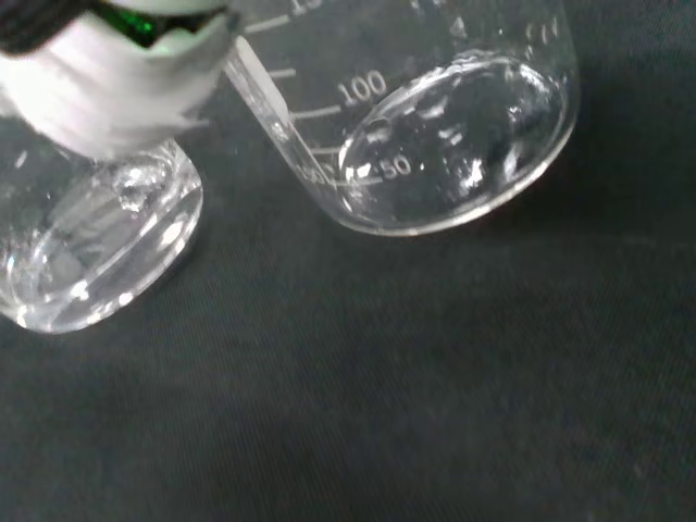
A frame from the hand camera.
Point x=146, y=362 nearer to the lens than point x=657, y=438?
No

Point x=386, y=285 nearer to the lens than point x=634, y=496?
No

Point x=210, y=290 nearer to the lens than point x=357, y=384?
No

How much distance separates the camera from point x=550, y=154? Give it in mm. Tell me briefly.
Approximately 136mm.

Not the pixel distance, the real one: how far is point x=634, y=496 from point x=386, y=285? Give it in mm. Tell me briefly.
Straight line: 60mm.

